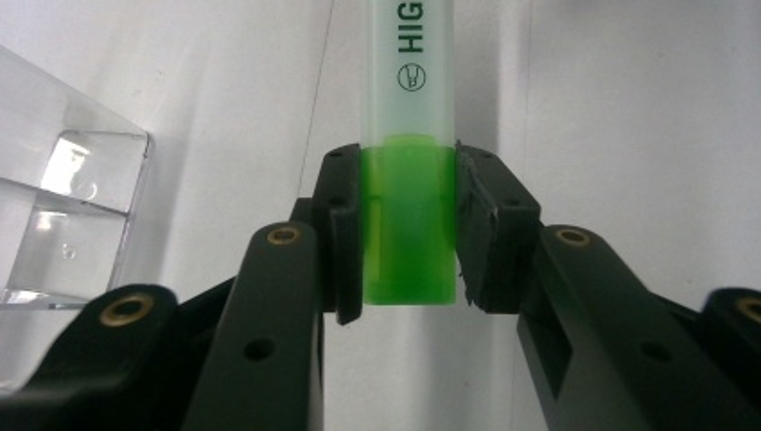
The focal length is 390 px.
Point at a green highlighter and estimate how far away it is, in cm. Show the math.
Position in the image: (408, 119)
Edge pixels: (363, 153), (453, 151)
Apparent size = √((453 − 363)² + (153 − 151)²) = 90 px
True size ≈ 2.1 cm
Depth = focal length × true size / apparent size = 390 × 2.1 / 90 = 9.1 cm
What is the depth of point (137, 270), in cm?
17.5
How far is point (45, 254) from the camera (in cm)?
18.4
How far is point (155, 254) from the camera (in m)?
0.17
